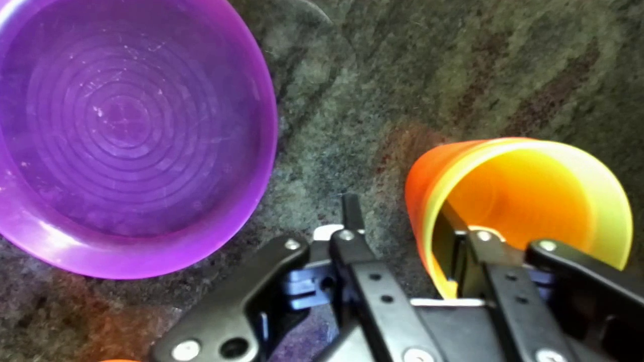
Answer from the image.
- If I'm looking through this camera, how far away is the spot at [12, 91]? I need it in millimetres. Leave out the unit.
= 215
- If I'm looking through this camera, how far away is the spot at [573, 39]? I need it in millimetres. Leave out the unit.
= 225
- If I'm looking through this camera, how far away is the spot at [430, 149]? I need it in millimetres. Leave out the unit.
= 235
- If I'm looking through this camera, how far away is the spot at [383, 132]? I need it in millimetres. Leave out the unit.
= 232
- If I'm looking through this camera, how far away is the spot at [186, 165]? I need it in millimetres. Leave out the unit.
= 228
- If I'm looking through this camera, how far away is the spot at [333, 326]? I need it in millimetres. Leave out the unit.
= 260
